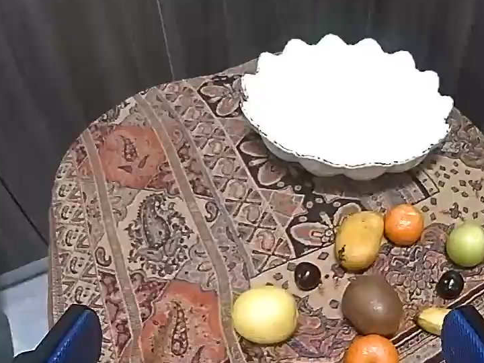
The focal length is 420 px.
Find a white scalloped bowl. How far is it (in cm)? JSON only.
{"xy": [334, 108], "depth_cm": 59.5}
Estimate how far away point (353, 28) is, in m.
0.84
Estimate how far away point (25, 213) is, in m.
0.78
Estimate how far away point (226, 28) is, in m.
0.71
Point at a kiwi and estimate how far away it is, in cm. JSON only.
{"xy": [371, 305], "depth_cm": 35.5}
